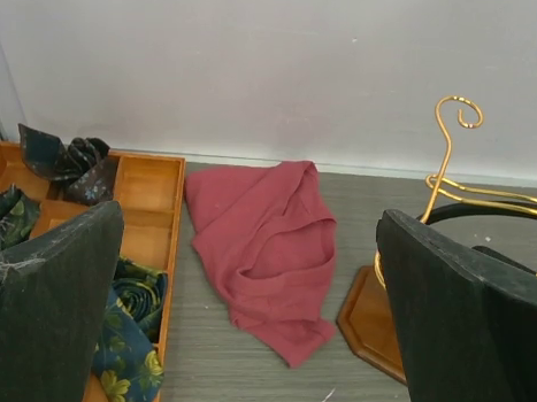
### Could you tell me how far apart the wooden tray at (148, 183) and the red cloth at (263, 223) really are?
Approximately 0.179 m.

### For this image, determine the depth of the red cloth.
Looks like 0.613 m.

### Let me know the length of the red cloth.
About 0.261 m.

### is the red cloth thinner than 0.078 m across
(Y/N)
N

